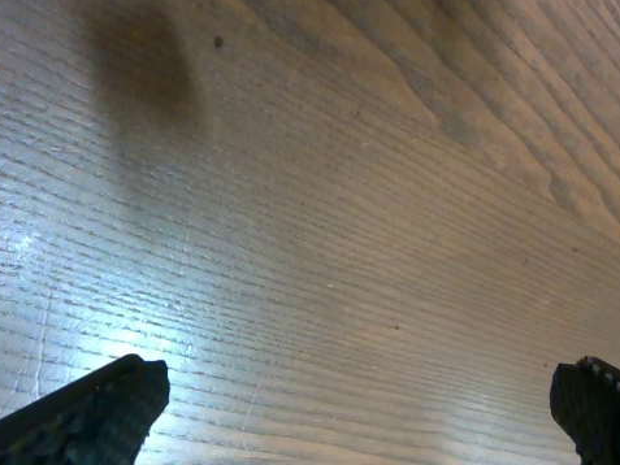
- What is the forward (approach-axis) distance from the jaw tips to the pale brown board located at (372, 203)? No need to be exact.
- 10 cm
